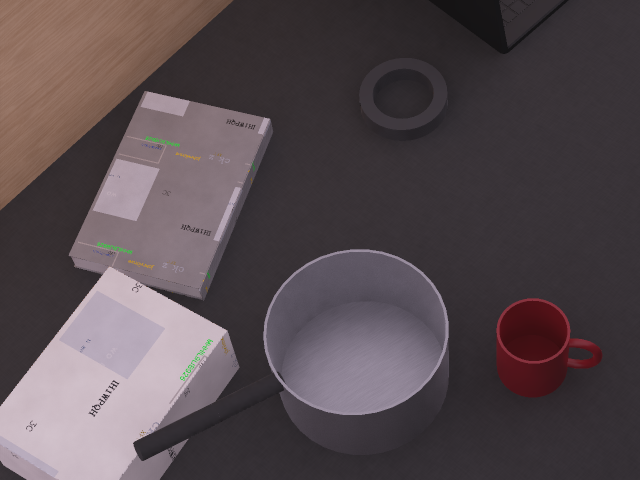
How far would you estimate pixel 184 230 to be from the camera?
1.892 metres

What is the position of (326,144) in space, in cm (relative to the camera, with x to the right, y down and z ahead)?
(0.8, -11.9, 196.9)

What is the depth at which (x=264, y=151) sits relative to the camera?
197.0cm

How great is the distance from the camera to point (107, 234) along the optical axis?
190.0cm

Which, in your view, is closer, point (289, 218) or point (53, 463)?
point (53, 463)

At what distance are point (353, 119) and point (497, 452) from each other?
479mm

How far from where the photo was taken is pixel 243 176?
1923 mm

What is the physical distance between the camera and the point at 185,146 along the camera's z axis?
1.954m

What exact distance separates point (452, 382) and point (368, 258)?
17.1 centimetres

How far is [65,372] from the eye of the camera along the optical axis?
5.697ft

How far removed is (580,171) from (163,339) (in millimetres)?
549

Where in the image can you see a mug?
[537,341]

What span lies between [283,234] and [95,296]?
10.01 inches

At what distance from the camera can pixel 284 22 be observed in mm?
2072

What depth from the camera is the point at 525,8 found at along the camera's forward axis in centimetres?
202.9

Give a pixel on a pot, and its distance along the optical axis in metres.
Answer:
(344, 357), 1.814 metres

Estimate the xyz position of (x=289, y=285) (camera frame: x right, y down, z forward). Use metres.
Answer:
(-0.034, 0.050, 1.751)

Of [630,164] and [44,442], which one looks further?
[630,164]
